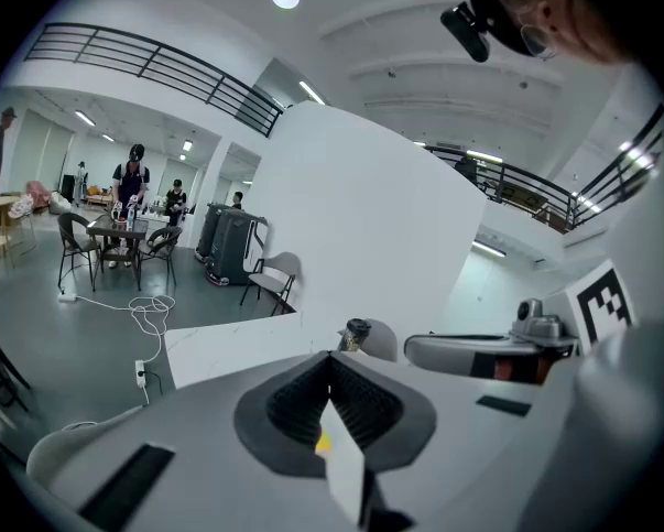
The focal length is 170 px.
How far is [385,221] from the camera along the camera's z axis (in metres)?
1.582

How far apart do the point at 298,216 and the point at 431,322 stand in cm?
202.6

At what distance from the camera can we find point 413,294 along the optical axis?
139.0 cm

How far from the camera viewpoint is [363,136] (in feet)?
5.863

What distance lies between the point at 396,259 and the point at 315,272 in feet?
3.166

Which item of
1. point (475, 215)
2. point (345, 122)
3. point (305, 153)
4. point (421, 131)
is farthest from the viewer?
point (421, 131)

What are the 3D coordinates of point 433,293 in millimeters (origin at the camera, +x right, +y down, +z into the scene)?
(868, 233, 1297)

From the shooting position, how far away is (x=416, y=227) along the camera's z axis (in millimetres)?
1415

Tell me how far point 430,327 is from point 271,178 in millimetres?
3286

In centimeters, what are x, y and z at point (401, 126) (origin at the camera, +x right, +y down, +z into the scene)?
(253.5, -508.0, 478.6)

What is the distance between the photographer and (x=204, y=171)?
216.24 inches

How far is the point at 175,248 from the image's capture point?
8.119 feet

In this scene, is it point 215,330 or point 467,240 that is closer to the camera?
point 215,330

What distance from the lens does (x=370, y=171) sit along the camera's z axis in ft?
5.622

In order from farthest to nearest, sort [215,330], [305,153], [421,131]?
1. [421,131]
2. [305,153]
3. [215,330]

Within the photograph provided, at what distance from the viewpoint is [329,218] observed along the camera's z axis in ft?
6.444

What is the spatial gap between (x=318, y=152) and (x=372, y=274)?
194.3 cm

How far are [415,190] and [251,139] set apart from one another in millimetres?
3463

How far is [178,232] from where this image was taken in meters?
1.477

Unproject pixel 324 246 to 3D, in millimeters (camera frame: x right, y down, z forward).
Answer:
(-92, -238, 1974)

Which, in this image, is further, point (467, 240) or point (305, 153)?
point (305, 153)

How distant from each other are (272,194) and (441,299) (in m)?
2.879

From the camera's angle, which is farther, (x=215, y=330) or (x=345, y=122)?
(x=345, y=122)
